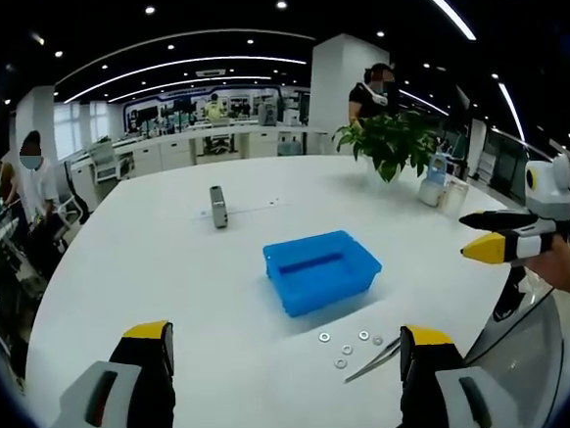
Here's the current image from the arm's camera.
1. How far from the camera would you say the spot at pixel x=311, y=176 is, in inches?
About 32.7 in.
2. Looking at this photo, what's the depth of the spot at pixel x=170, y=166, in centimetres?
It's roughly 220.7 cm from the lens.
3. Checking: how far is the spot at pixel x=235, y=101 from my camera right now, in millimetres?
It's 4503 mm away.
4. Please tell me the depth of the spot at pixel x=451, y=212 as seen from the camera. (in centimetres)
Depth: 57.9 cm.
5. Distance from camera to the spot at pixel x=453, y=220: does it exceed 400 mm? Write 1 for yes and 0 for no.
1
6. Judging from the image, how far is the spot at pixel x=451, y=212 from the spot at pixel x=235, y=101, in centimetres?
Around 515.9 cm, point to point.
